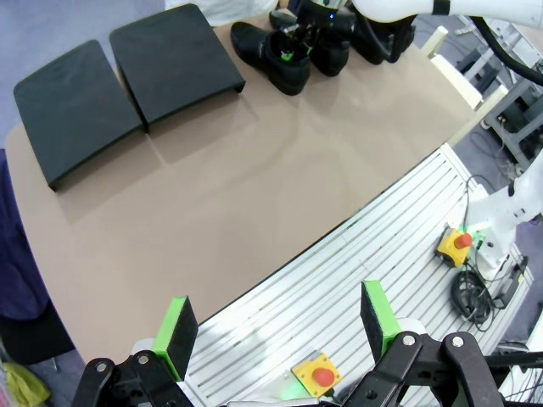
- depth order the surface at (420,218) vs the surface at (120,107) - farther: the surface at (420,218)
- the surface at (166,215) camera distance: 535 millimetres
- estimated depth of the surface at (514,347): 645 millimetres
